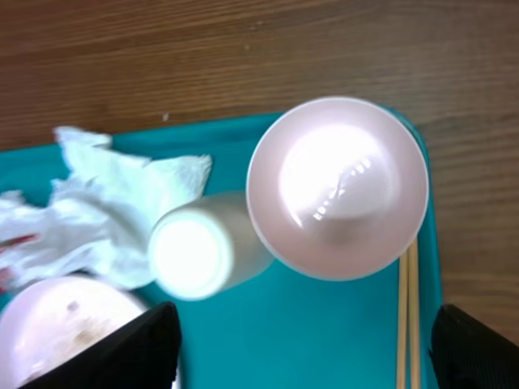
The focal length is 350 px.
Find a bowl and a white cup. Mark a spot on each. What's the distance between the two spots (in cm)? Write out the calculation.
Bowl: at (337, 184), depth ~ 27.4 cm
White cup: at (208, 253), depth ~ 20.8 cm
Difference in the image plane ~ 9.3 cm
Depth difference = 27.4 - 20.8 = 6.6 cm
Total distance = sqrt(difference in the image plane**2 + depth difference**2) = sqrt(9.3**2 + 6.6**2) = 11.4 cm
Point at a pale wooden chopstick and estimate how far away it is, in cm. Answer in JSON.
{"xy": [414, 330], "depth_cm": 27.1}
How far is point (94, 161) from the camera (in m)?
0.288
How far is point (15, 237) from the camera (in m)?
0.301
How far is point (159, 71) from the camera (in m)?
0.302
